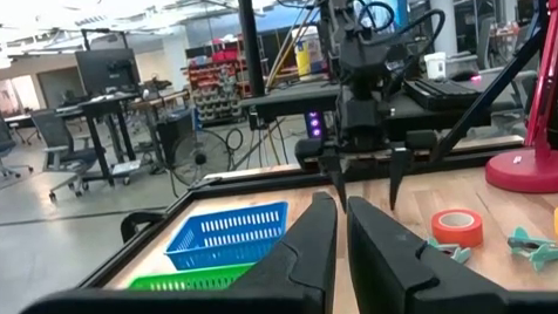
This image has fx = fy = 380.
Of the two, the surface at (183, 234) and the surface at (276, 181), the one nearest the camera is the surface at (183, 234).
Of the two, the surface at (409, 123) and the surface at (73, 155), the one nearest the camera is the surface at (409, 123).
Of the two, the surface at (557, 166) and the surface at (124, 86), the one nearest the camera is the surface at (557, 166).
The surface at (206, 299) sits 36 millimetres from the camera.
The surface at (557, 166) and the surface at (276, 181) are 497 millimetres apart.
The distance from the surface at (73, 155) to the surface at (124, 86) is 867 millimetres.
